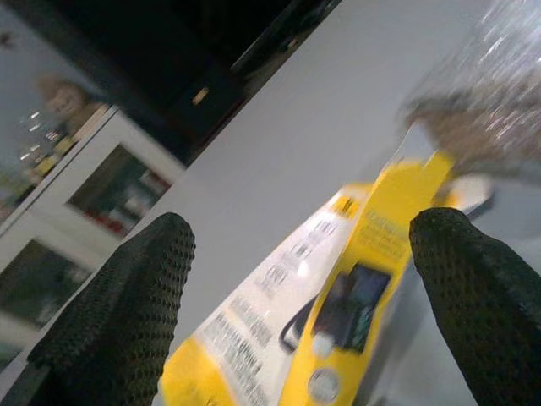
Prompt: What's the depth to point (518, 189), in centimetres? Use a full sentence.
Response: Point (518, 189) is at a depth of 18.9 cm.

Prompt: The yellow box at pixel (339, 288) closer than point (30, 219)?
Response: Yes

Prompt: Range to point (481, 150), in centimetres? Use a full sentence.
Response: The camera is separated from point (481, 150) by 17.7 cm.

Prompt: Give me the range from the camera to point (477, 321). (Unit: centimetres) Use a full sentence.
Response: Point (477, 321) is at a depth of 7.0 cm.

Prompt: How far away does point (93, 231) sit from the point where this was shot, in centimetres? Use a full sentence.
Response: From the lens, point (93, 231) is about 102.1 cm away.

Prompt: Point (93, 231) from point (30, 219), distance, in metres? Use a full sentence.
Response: Measured in 3D, the distance from point (93, 231) to point (30, 219) is 0.160 m.

